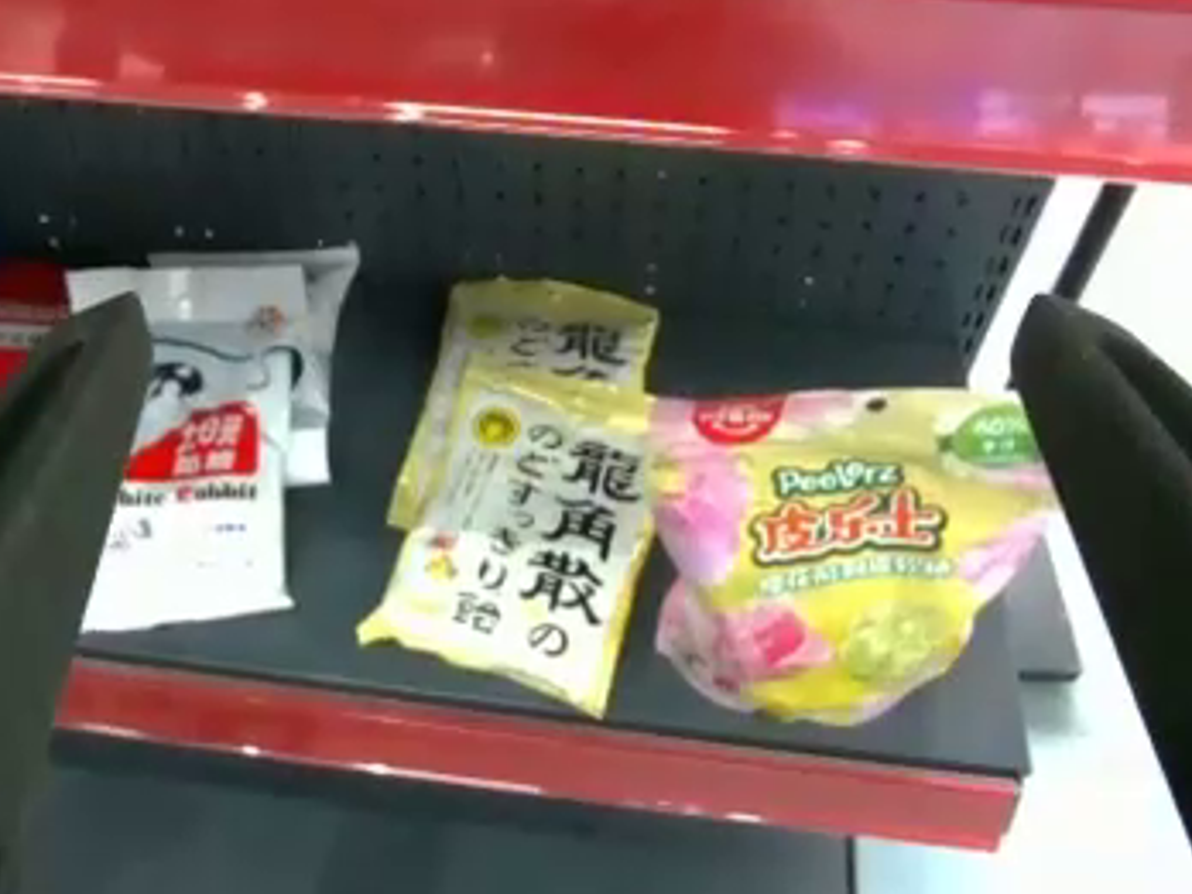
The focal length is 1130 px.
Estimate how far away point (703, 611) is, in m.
0.516
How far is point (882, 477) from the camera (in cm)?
46.3
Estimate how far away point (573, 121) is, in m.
0.243
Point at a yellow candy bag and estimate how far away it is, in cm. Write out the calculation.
Location: (512, 584)
Edges: (430, 495), (642, 561)
Size in pixels = √((642 - 430)² + (561 - 495)²) = 222 px
Actual size ≈ 12.0 cm
Depth = focal length · actual size / size in pixels = 1130 · 12.0 / 222 = 61.1 cm
